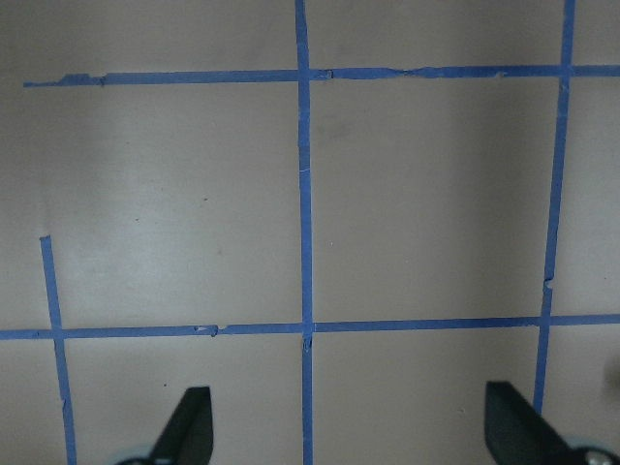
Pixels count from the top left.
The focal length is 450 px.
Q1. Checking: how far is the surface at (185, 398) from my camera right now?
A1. 13.7 cm

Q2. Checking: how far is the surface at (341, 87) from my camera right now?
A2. 40.8 cm

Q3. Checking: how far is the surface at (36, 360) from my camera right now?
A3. 45.0 cm

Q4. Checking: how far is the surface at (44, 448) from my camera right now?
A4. 46.8 cm

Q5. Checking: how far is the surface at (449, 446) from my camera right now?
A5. 47.6 cm

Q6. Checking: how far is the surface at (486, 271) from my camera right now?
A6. 44.2 cm

